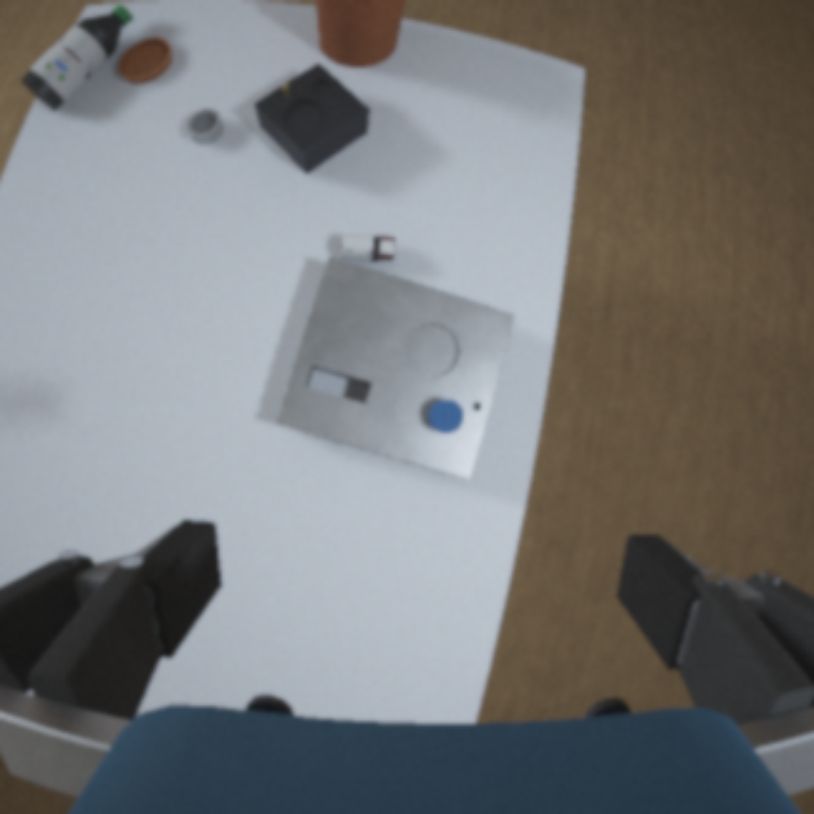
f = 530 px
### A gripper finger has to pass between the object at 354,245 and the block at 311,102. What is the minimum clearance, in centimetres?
8.4

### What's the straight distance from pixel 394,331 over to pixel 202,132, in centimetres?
31.3

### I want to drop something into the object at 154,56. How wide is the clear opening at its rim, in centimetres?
6.0

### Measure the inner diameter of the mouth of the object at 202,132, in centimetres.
2.9

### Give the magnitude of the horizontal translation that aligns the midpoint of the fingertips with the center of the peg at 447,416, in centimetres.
8.1

